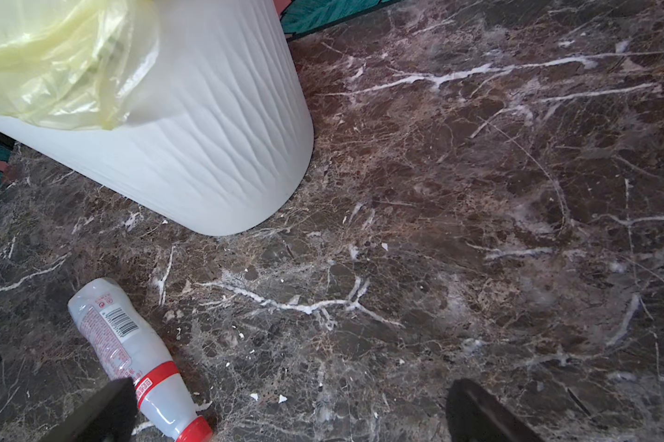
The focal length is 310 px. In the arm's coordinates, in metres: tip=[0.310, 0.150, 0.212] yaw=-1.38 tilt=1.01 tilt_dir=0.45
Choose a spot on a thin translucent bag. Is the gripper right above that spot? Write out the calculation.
Thin translucent bag: at (3, 21)
Spot straight below the gripper: (381, 397)
Error right in the image ≈ -0.109 m
Error up in the image ≈ 0.133 m
Image right, in the arm's axes = (cos(yaw), sin(yaw)) = (cos(-1.38), sin(-1.38)) = (0.190, -0.982)
Image up, in the arm's axes = (-sin(yaw), cos(yaw)) = (0.982, 0.190)
Move = error right × image right + error up × image up = -0.109 × (0.190, -0.982) + 0.133 × (0.982, 0.190) = (0.110, 0.132) m
New position = tip + move = (0.310, 0.150) + (0.110, 0.132) = (0.420, 0.282) m
Length of the move = √(0.110² + 0.132²) = 0.172 m
Lined up (within 0.02 m)? 0.172 ≥ 0.02, so no
